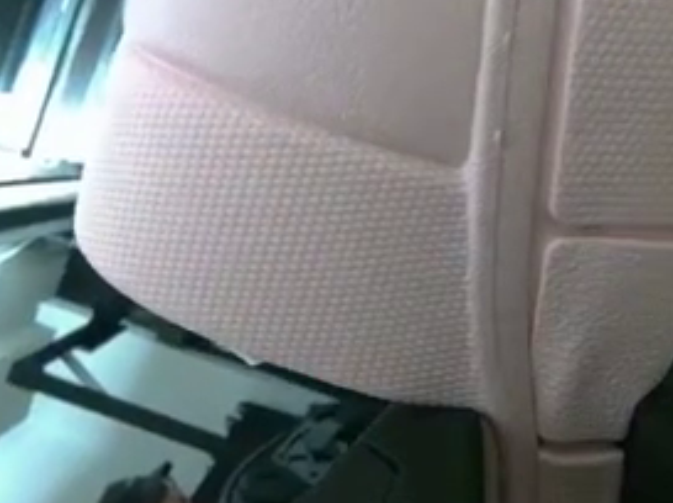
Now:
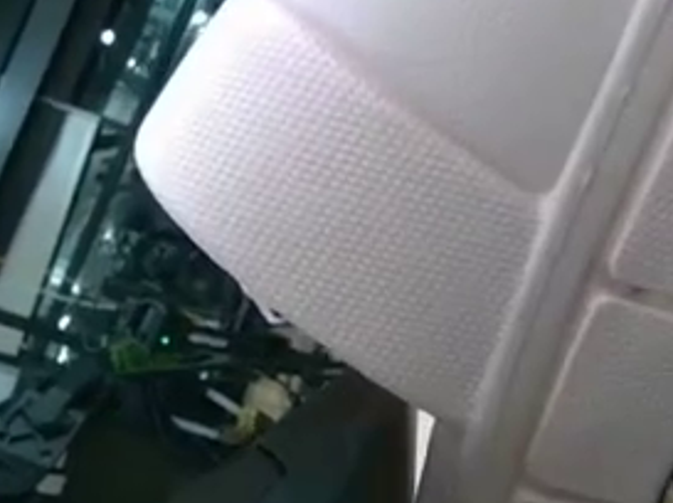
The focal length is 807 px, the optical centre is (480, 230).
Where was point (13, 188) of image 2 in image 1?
hidden
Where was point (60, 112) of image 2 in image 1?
hidden
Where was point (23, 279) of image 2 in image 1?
hidden
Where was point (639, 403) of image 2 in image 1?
moved
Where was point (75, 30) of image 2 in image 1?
hidden
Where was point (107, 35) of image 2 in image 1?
hidden
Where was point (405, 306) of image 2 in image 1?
moved
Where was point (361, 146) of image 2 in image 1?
moved
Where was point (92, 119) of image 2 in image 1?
hidden
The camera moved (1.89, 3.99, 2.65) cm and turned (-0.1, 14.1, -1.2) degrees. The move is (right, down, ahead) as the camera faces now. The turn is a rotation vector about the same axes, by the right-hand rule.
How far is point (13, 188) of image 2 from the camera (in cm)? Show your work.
In image 1: hidden, so can't triangulate
Estimated depth ≈ 433.3 cm
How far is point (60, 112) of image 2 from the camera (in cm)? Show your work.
In image 1: hidden, so can't triangulate
Estimated depth ≈ 436.6 cm
